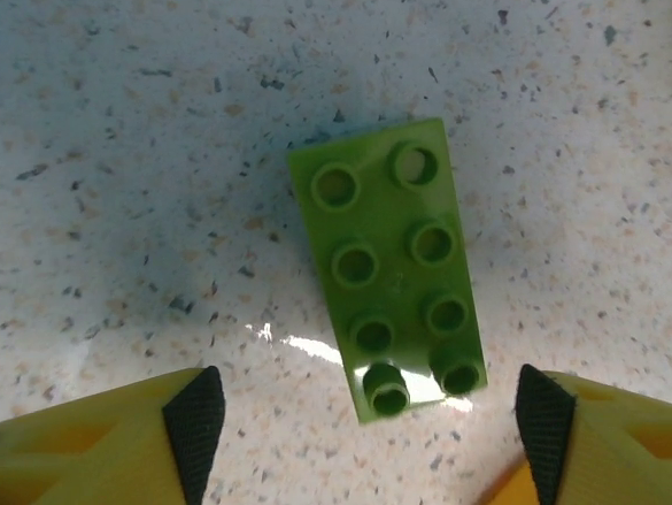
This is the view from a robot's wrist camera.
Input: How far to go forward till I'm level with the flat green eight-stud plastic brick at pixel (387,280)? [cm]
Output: Roughly 1.2 centimeters.
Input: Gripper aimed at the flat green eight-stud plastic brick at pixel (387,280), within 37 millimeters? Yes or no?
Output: Yes
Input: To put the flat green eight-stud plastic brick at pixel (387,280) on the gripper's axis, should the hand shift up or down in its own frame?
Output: Up.
